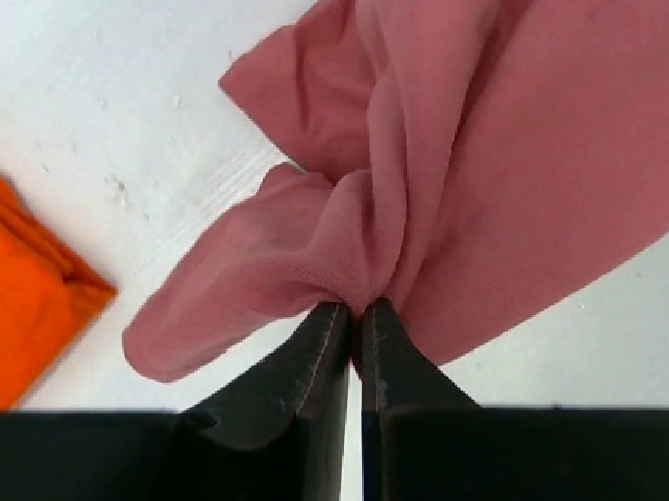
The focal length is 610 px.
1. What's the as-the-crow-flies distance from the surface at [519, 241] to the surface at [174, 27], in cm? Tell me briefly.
23.8 centimetres or so.
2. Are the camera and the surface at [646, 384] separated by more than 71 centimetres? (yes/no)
No.
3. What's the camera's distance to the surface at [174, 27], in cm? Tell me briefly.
34.3 centimetres, roughly.
